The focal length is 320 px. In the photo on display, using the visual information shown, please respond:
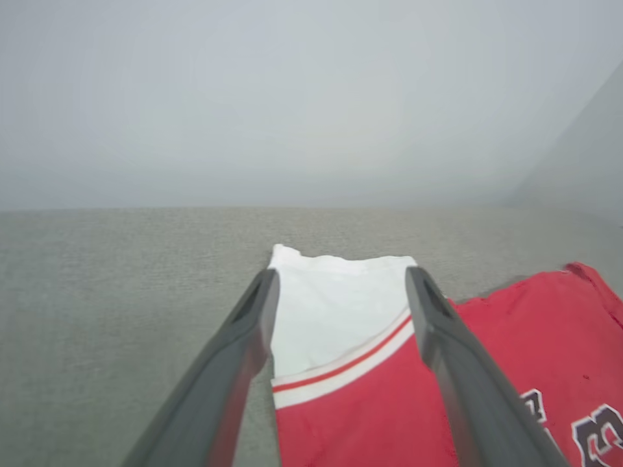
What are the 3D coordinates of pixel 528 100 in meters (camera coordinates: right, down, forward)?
(0.355, -0.221, 0.486)

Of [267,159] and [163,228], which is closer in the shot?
[163,228]

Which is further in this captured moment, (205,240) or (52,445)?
(205,240)

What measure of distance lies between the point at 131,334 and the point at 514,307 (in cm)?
34.7

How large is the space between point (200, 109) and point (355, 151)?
0.222 metres

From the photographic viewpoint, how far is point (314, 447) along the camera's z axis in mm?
188

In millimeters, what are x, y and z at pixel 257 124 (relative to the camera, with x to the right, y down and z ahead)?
(-69, -143, 431)

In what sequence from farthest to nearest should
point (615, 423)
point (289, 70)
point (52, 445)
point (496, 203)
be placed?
point (496, 203)
point (289, 70)
point (615, 423)
point (52, 445)

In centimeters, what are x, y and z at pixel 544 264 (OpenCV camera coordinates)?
(31.5, 4.1, 39.2)

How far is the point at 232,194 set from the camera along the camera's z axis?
50.1 centimetres

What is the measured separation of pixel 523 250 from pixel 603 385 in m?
0.193

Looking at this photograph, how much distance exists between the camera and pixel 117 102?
375 mm

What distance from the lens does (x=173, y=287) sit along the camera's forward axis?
25.6 centimetres

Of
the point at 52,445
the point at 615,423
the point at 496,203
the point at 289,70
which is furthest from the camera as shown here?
the point at 496,203

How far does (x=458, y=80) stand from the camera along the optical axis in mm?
440

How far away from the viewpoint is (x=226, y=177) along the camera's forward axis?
0.478 m

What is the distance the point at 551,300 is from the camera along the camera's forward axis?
33.1 cm

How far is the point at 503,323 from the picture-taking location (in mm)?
290

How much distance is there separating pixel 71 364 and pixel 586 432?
389 mm

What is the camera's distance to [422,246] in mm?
360

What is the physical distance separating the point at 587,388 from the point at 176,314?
0.367m

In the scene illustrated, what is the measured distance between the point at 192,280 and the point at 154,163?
24.6 centimetres

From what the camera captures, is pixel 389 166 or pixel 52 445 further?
pixel 389 166
